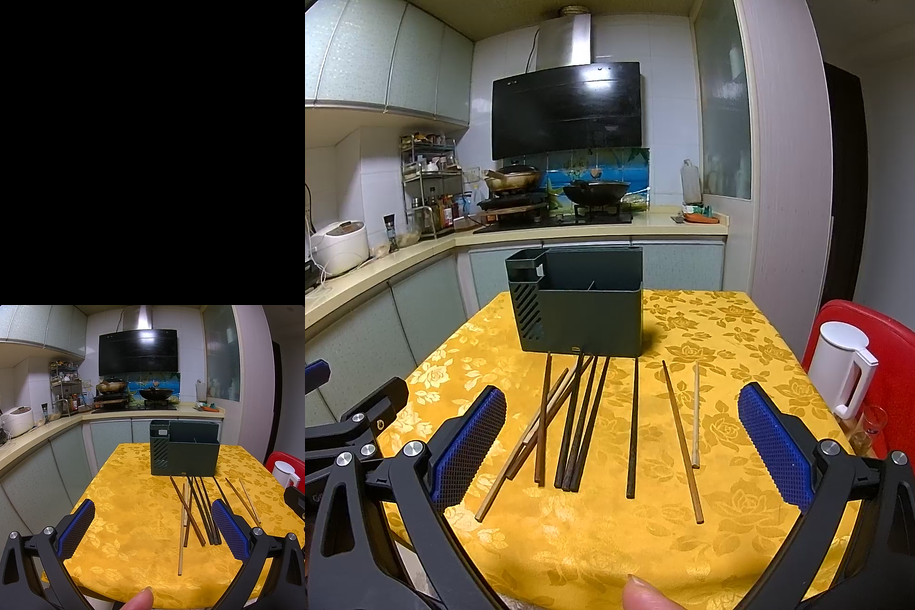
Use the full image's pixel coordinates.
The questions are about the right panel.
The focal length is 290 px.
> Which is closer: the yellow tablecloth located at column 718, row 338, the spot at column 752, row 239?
the yellow tablecloth located at column 718, row 338
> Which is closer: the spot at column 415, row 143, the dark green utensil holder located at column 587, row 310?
the dark green utensil holder located at column 587, row 310
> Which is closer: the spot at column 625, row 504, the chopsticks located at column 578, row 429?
the spot at column 625, row 504
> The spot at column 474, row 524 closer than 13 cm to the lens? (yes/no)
no
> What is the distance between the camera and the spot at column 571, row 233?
about 1.13 m
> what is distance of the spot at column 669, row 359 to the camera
about 0.44 m
